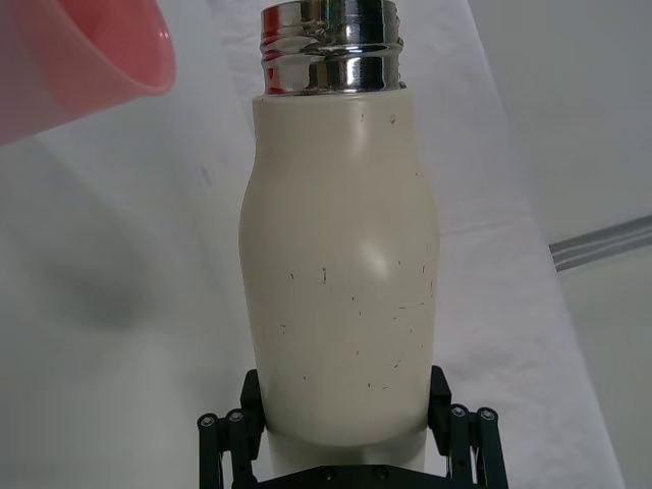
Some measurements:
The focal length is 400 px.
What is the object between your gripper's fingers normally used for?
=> Holding drinks
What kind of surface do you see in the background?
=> A white, cloth-like surface
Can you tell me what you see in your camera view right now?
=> A scuffed cream bottle with a shiny metal neck sits between black gripper fingers, with part of a pink cup-like object at the top left.
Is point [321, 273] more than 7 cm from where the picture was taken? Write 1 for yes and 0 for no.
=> 1
